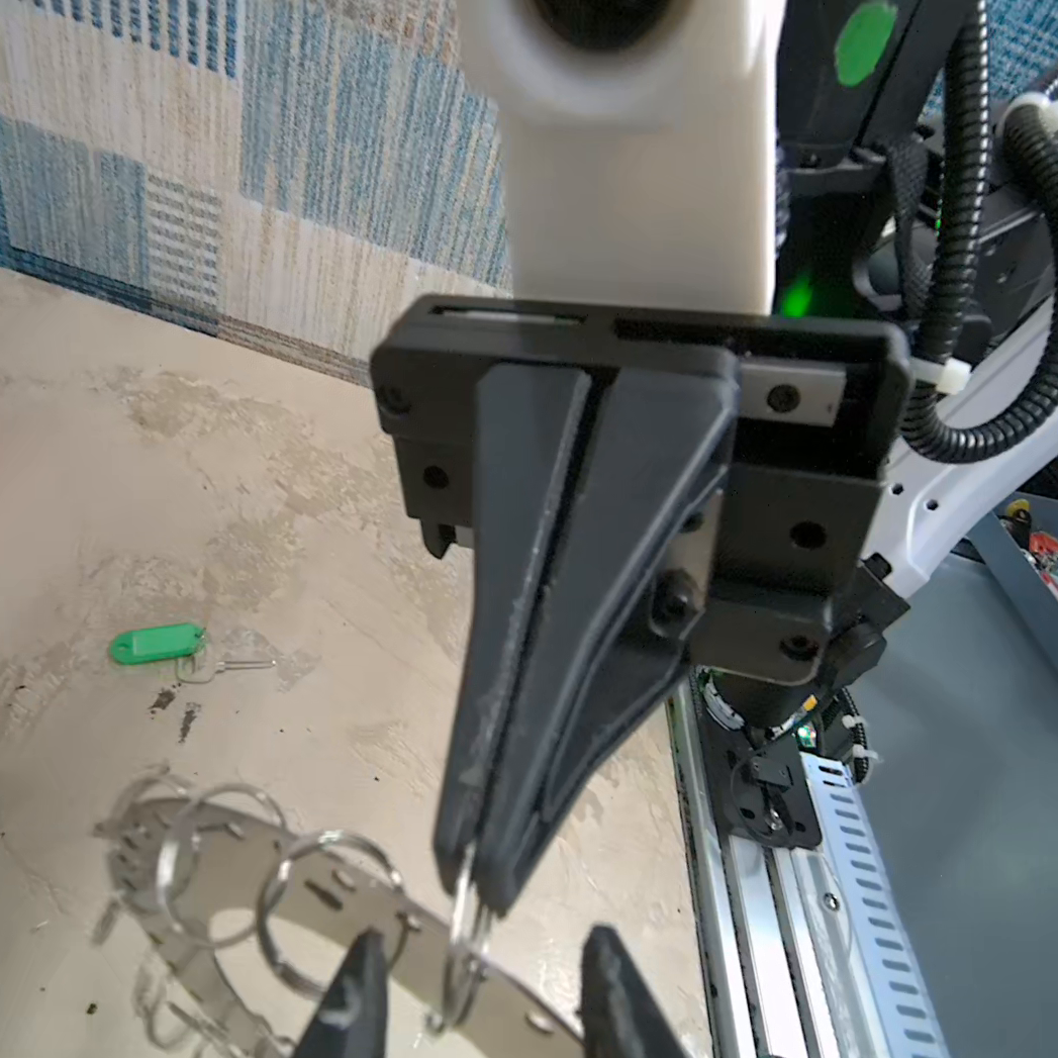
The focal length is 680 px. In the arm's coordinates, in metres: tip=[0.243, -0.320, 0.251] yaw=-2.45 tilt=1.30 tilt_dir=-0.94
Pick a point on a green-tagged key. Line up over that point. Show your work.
Green-tagged key: at (156, 645)
Spot straight below the gripper: (476, 959)
Error right in the picture ≈ -0.130 m
Error up in the picture ≈ 0.223 m
Picture right, in the arm's axes = (cos(yaw), sin(yaw)) = (cos(-2.45), sin(-2.45)) = (-0.770, -0.638)
Picture up, in the arm's axes = (-sin(yaw), cos(yaw)) = (0.638, -0.770)
Move = error right × picture right + error up × picture up = -0.130 × (-0.770, -0.638) + 0.223 × (0.638, -0.770) = (0.242, -0.089) m
New position = tip + move = (0.243, -0.320) + (0.242, -0.089) = (0.485, -0.409) m
Distance to move = √(0.242² + (-0.089)²) = 0.258 m
Lined up before moving (within 0.02 m)? 0.258 ≥ 0.02, so no
